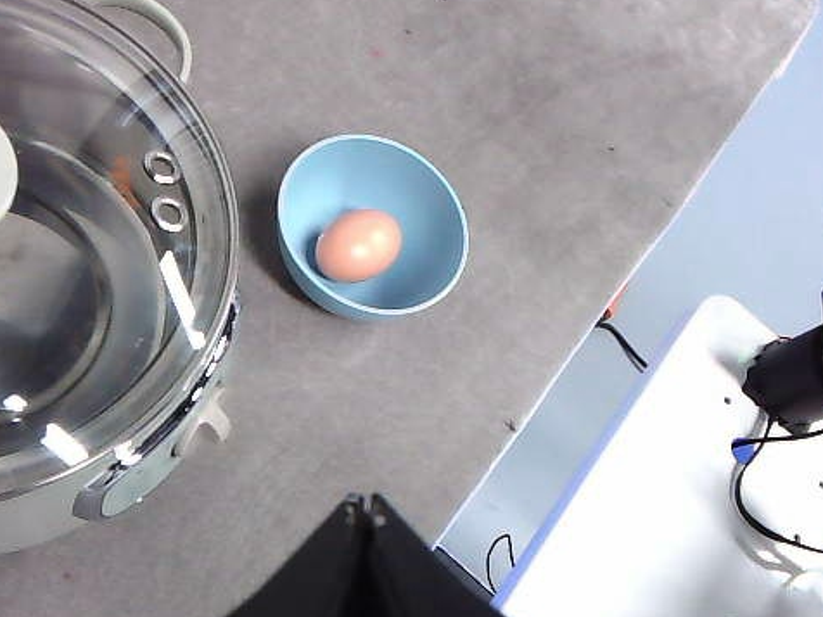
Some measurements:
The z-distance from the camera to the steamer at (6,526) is 13 inches.
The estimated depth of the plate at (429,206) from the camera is 20 inches.
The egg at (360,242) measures 2 inches across.
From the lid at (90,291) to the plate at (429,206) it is 9 inches.
